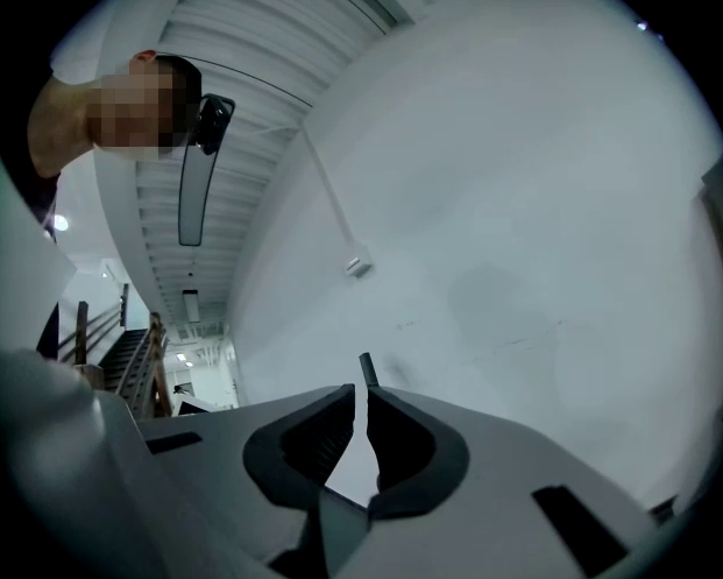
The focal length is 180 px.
Operator: Need depth of the point at column 245, row 221 from the camera.
Robot: about 1.59 m
Operator: Need depth of the point at column 236, row 313 from the camera.
Robot: about 2.04 m
Operator: Need depth of the point at column 475, row 206 from the camera.
Robot: about 0.37 m
